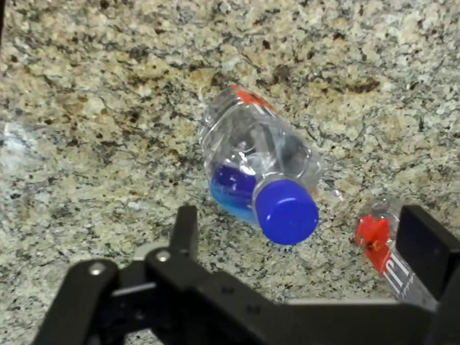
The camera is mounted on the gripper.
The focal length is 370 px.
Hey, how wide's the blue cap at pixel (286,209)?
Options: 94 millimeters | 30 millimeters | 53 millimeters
30 millimeters
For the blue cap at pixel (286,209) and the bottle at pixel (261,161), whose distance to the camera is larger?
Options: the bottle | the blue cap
the bottle
